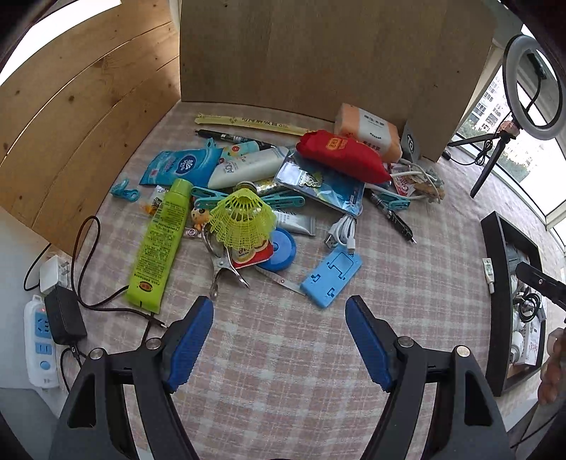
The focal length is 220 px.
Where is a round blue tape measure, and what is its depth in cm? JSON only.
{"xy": [281, 249], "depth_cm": 21.5}
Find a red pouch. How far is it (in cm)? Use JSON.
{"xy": [341, 156], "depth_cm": 21.0}
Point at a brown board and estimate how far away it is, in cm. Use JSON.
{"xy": [318, 53], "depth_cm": 23.5}
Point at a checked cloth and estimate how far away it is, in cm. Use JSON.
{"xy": [283, 354], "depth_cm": 18.6}
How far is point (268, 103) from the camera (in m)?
0.324
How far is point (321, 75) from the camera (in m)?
0.266
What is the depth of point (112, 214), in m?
0.225
